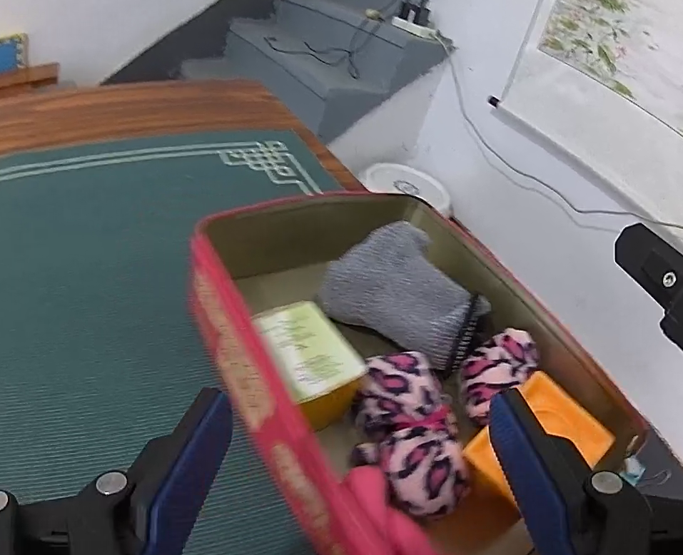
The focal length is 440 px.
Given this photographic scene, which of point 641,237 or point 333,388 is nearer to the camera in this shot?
point 641,237

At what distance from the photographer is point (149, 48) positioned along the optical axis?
5.273 feet

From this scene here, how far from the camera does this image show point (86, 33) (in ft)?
4.570

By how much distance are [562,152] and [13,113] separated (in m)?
1.217

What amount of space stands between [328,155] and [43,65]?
62.92 inches

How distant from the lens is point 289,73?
1.396 m

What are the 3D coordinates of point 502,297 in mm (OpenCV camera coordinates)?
(108, 14, 282)

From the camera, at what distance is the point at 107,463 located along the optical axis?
0.180m

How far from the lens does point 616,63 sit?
0.856m

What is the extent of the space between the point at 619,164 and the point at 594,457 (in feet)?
3.404

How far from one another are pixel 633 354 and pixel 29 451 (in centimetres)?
127.7

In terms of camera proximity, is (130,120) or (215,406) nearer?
(215,406)

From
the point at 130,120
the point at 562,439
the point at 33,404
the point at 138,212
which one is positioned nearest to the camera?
the point at 562,439

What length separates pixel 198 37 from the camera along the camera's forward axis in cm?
170.0

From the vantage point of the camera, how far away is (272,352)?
19.8 cm

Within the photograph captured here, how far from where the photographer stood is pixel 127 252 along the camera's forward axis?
28.9cm

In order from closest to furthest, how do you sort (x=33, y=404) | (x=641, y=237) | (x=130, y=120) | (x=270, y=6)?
1. (x=641, y=237)
2. (x=33, y=404)
3. (x=130, y=120)
4. (x=270, y=6)

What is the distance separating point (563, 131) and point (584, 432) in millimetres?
1105

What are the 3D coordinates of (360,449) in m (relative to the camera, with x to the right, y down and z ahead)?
(0.009, 0.086, 0.209)

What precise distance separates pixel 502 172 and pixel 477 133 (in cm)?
15.5

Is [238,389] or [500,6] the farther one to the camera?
[500,6]

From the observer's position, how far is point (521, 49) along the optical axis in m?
1.076

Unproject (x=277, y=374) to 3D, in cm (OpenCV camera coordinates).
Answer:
(-2.7, 4.0, 17.8)
